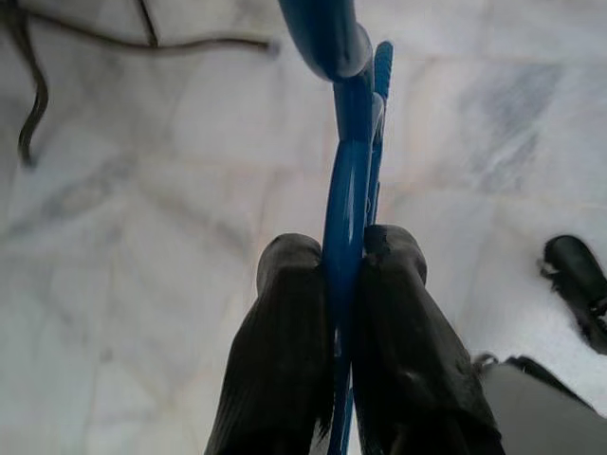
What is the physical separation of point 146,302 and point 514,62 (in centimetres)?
81.8

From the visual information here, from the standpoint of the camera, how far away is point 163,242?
794 millimetres

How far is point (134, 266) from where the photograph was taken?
2.640 ft

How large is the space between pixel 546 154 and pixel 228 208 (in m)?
0.568

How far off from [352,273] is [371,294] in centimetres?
1.0

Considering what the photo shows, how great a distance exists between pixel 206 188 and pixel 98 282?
1.027 ft

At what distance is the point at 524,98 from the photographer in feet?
2.098

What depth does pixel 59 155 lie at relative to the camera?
0.871 m

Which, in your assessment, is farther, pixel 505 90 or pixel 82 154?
pixel 82 154

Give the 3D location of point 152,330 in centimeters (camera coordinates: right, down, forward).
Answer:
(-31.2, 20.8, 77.4)

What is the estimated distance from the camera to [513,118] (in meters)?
0.640

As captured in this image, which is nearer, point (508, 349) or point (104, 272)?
point (508, 349)

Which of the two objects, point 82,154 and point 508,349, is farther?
point 82,154

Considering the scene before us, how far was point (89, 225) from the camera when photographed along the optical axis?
0.839 meters

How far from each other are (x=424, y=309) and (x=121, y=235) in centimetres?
86.2

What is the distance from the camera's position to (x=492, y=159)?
0.643 metres

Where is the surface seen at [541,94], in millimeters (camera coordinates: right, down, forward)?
(387, -220, 634)

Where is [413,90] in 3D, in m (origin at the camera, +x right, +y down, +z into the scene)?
(0.192, -0.245, 0.689)

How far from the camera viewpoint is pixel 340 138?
0.087 m

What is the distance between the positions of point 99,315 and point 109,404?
0.596 ft

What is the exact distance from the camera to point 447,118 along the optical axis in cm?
66.8
